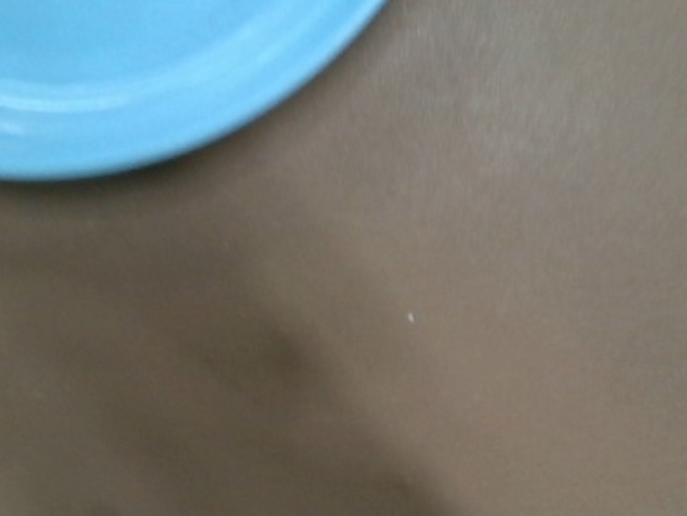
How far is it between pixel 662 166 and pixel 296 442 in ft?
0.389

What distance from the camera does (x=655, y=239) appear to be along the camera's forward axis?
186 millimetres

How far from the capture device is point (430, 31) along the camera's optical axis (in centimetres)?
17.7

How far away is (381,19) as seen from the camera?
0.177 m

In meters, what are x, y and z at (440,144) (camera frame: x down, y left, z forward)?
(-0.028, -0.024, 0.181)

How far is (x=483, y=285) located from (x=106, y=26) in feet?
0.371

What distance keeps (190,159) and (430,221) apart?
6.3cm

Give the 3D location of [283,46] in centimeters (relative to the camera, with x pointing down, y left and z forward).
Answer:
(-4.7, 1.4, 16.1)

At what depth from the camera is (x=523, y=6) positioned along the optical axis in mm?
177

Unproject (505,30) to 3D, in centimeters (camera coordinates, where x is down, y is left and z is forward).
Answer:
(-5.6, -3.9, 17.8)

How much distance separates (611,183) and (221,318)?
106 mm

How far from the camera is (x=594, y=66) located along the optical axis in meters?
0.180

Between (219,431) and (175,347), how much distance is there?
0.085ft

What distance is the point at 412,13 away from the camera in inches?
6.96

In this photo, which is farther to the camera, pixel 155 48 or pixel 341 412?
pixel 341 412

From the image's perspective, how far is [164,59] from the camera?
16.7 cm

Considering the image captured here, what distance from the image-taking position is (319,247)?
7.21 inches

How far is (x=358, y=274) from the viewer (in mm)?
184

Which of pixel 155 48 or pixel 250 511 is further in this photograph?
pixel 250 511

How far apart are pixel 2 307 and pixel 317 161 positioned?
0.300 feet
